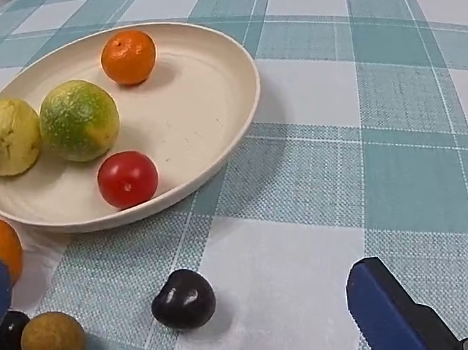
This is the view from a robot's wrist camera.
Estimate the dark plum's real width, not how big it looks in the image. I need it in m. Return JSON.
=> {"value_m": 0.023}
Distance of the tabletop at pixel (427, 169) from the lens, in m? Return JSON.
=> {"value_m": 0.197}
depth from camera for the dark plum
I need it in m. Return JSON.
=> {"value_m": 0.155}
